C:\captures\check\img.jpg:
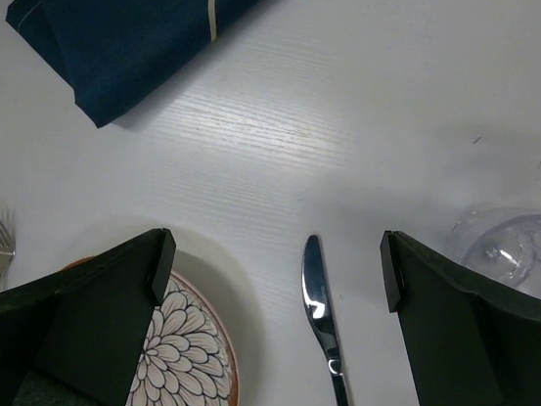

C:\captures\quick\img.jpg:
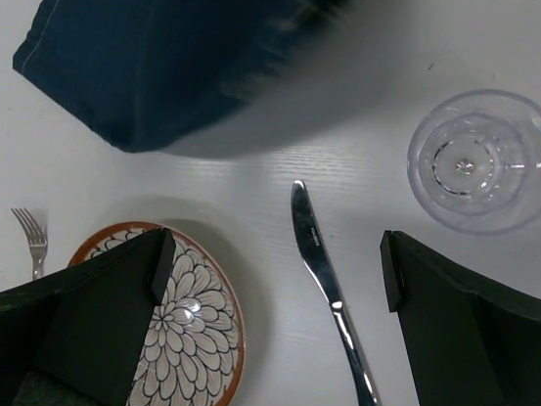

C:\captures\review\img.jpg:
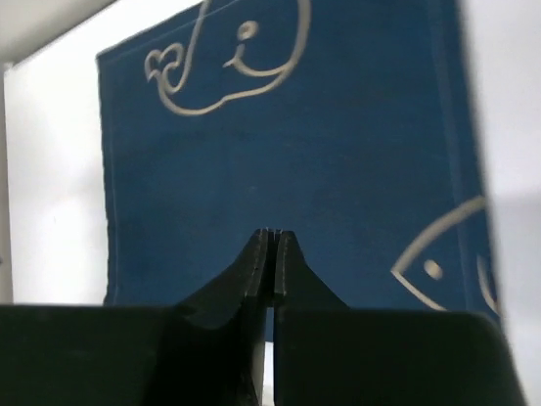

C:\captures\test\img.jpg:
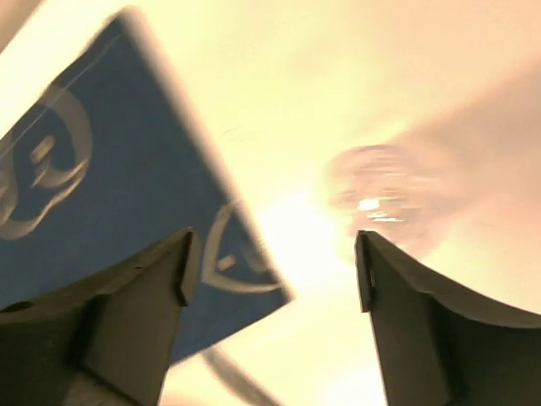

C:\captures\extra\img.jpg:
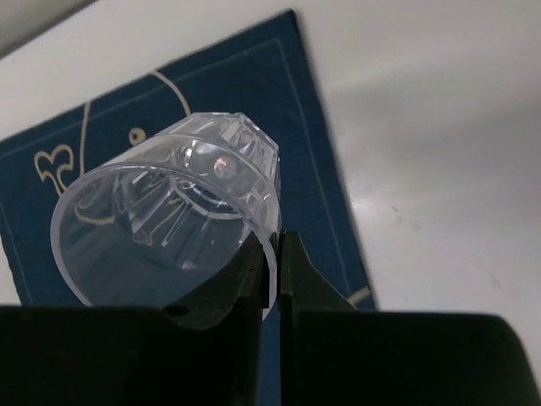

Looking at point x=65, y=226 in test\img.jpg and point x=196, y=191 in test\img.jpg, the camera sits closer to point x=196, y=191 in test\img.jpg.
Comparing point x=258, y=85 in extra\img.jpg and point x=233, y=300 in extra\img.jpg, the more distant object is point x=258, y=85 in extra\img.jpg.
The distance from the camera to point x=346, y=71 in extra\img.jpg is 315 mm.
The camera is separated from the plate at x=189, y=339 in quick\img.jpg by 379 mm.
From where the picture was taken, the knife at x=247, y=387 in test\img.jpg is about 412 mm away.
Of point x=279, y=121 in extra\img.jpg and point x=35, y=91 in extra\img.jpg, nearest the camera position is point x=279, y=121 in extra\img.jpg.
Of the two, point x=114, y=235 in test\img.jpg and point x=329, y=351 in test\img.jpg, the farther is point x=114, y=235 in test\img.jpg.
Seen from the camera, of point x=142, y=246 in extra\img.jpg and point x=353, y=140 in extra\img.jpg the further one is point x=353, y=140 in extra\img.jpg.
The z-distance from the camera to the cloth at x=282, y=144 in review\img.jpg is 367 mm.
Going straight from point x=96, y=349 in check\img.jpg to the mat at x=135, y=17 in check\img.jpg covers 271 mm.
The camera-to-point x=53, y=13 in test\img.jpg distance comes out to 469 mm.
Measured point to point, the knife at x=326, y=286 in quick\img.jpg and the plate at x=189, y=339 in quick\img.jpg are 147 mm apart.
